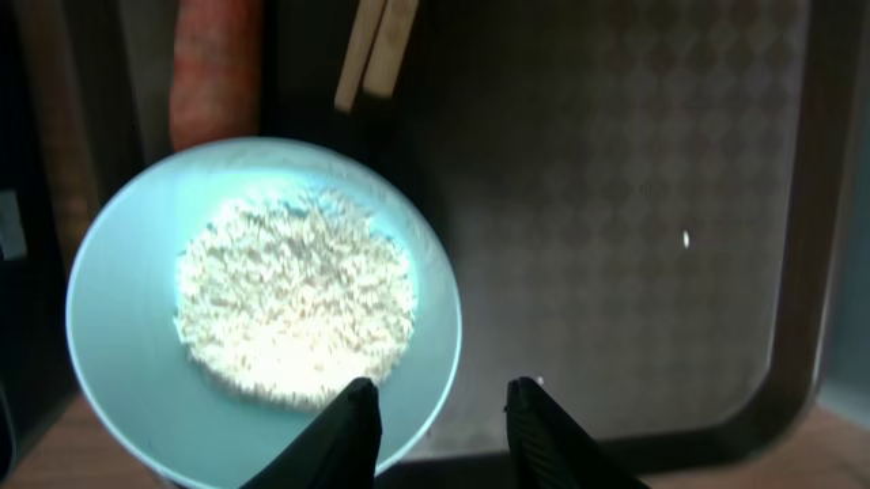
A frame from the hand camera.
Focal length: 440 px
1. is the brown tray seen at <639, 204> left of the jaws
no
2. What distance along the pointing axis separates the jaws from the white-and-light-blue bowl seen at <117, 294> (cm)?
5 cm
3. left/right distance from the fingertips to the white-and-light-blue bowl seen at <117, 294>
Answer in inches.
4 in to the left
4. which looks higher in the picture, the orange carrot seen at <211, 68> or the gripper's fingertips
the orange carrot seen at <211, 68>
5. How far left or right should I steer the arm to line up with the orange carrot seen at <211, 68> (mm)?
72 mm to the left
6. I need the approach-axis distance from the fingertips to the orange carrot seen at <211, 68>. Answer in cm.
8 cm
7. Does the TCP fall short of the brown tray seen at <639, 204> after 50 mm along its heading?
yes
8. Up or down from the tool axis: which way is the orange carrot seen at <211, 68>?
up
